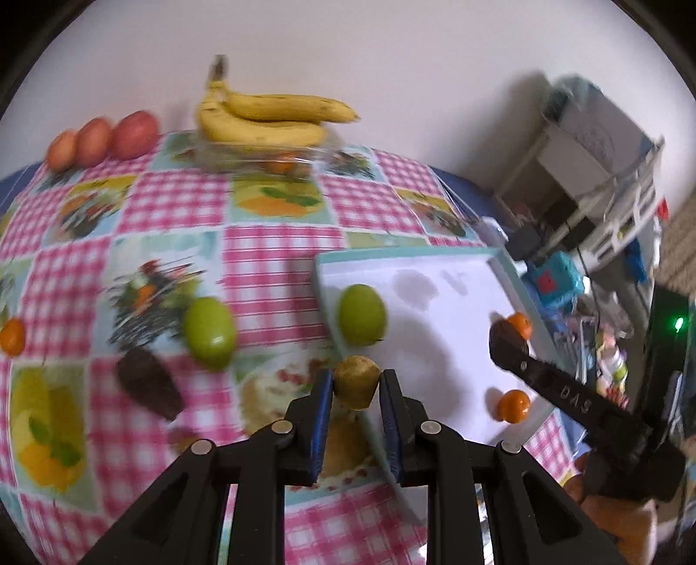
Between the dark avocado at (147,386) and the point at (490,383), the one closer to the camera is the dark avocado at (147,386).
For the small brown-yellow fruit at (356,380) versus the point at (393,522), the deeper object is the point at (393,522).
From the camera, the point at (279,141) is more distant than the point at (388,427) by 163 mm.
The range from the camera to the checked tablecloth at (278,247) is 242 mm.
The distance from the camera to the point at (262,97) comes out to 238 mm.
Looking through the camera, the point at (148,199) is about 214 mm away.
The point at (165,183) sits 234 mm from the camera.
